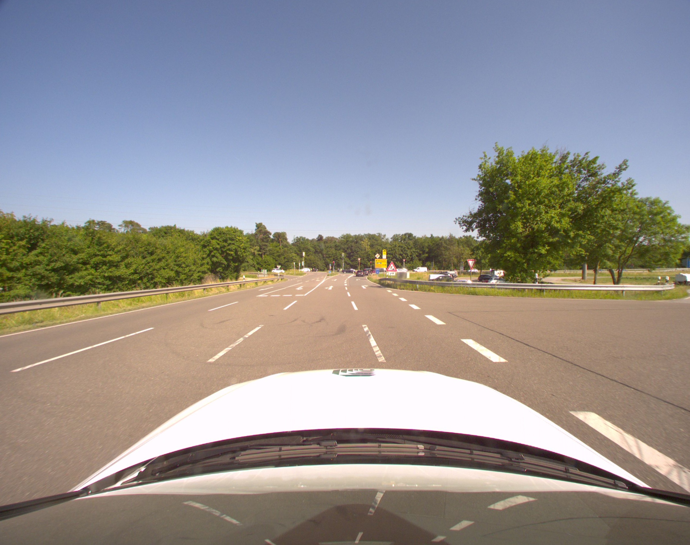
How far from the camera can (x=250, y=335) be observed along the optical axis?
20.6 feet

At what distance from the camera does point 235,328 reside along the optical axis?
279 inches

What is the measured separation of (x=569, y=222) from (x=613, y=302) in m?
5.45

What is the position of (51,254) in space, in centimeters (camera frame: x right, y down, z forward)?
(-1885, -104, 1630)

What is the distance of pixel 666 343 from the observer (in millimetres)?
5122

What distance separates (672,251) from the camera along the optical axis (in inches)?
844

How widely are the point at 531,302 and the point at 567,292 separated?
4.27 meters

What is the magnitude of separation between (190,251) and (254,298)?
71.7 ft

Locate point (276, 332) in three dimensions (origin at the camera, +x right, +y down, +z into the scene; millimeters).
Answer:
(-1864, 1538, 6574)

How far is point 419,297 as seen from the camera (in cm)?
1453

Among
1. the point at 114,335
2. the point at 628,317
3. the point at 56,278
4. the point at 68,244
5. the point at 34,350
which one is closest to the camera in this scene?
the point at 34,350

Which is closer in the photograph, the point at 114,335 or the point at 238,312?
the point at 114,335

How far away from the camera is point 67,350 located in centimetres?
526

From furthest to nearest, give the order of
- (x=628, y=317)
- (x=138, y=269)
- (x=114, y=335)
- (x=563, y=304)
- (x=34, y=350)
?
(x=138, y=269), (x=563, y=304), (x=628, y=317), (x=114, y=335), (x=34, y=350)

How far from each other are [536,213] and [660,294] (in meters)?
8.00

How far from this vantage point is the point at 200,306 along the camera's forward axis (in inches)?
477

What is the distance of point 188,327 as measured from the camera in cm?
729

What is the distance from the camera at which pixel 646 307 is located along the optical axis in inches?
404

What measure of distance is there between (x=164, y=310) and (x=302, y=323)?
282 inches

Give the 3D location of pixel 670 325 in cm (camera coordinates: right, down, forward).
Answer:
(834, 140, 672)

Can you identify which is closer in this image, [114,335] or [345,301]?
[114,335]

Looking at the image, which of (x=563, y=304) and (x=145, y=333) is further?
(x=563, y=304)

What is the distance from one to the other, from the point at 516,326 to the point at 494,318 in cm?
123
